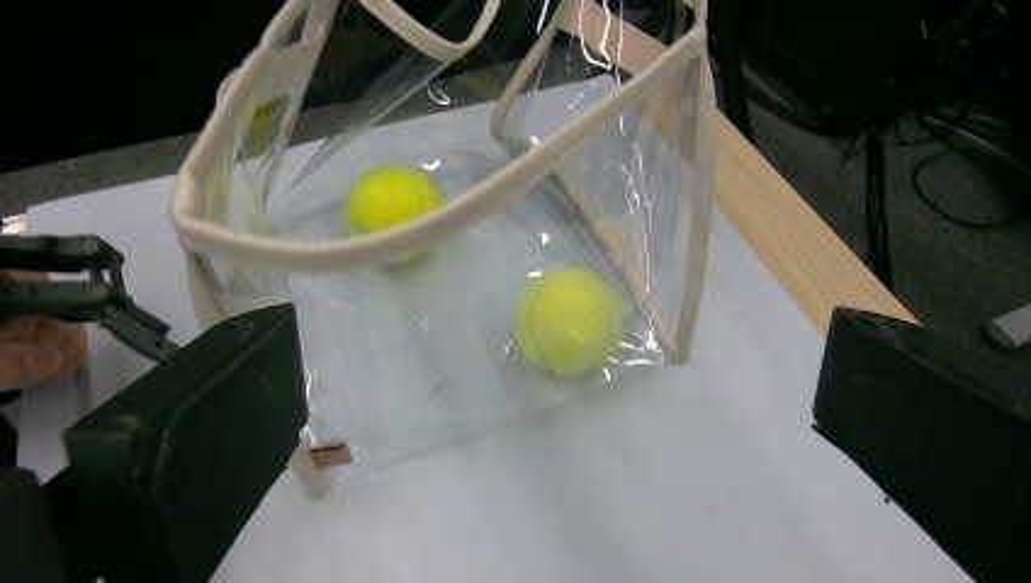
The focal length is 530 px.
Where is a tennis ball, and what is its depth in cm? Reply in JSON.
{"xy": [567, 307], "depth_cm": 30.1}
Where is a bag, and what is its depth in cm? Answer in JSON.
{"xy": [492, 309], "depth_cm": 37.0}
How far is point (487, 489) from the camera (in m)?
0.305
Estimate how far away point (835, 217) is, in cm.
130.4
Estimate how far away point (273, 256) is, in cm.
12.9
